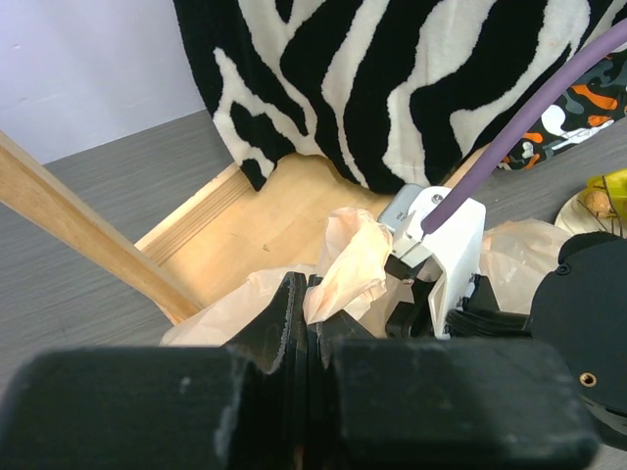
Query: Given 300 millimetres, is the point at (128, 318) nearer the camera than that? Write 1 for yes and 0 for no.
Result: 0
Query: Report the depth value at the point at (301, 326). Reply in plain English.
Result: Roughly 94 millimetres.
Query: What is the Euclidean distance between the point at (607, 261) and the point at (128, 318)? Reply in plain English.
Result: Roughly 474 millimetres.
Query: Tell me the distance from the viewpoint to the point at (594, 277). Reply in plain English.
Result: About 125 millimetres.
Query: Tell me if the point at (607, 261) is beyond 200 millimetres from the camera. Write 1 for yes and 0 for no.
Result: 0
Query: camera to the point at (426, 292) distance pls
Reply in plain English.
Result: The point at (426, 292) sits about 214 millimetres away.
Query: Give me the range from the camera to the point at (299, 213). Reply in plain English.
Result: Its depth is about 504 millimetres.
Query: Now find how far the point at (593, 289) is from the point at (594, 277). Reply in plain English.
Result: It's about 4 millimetres.
